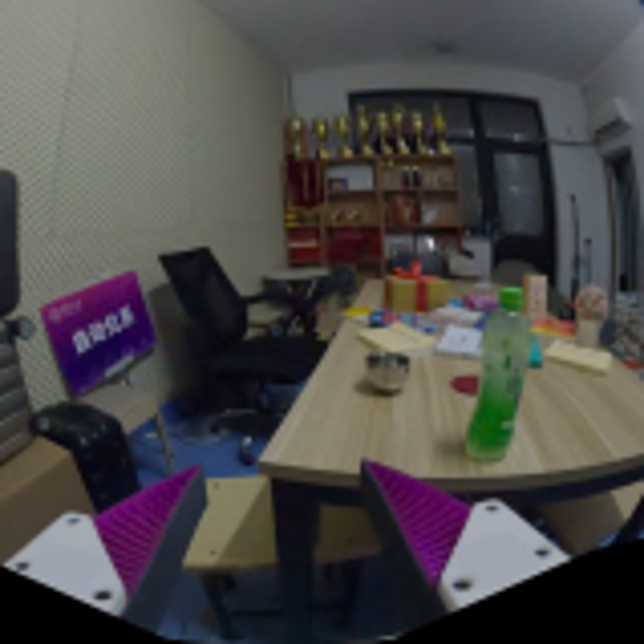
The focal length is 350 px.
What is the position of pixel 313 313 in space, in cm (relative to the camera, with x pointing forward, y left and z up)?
(190.7, 4.2, 4.4)

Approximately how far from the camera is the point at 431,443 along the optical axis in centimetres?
43.9

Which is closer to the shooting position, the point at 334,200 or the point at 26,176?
the point at 26,176

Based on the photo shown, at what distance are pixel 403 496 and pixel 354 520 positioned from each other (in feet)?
2.201

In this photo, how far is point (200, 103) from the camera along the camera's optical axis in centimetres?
188.7

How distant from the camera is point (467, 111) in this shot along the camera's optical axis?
3063mm

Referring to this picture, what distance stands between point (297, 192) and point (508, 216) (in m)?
2.249

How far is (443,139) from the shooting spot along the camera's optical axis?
9.966 feet

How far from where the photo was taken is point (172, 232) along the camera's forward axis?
5.871 feet

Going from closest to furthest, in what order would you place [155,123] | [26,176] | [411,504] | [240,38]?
[411,504] → [26,176] → [155,123] → [240,38]

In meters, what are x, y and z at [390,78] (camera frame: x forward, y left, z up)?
(3.100, -0.825, 2.613)

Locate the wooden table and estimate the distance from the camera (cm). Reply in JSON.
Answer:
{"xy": [374, 427], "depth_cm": 49.2}

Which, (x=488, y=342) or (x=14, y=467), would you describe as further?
(x=14, y=467)

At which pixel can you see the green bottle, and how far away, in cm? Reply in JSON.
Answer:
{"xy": [500, 382], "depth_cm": 36.4}

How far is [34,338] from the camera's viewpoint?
0.962m

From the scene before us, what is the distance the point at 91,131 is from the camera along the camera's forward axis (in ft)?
3.672

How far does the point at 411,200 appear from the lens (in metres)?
3.238

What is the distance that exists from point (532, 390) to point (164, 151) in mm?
1952

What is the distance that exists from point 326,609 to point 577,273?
409.0cm
